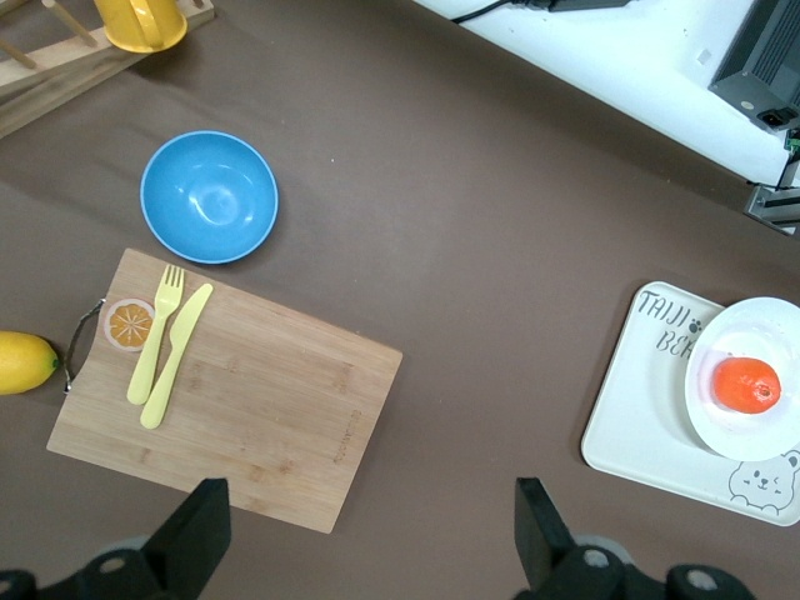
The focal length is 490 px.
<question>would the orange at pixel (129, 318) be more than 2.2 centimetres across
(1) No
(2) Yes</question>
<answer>2</answer>
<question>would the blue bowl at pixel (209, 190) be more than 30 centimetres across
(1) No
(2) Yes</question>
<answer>1</answer>
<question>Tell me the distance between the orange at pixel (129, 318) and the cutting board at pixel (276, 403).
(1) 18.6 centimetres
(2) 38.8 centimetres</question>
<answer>1</answer>
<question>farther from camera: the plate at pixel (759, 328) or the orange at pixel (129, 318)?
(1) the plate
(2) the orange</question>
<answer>1</answer>
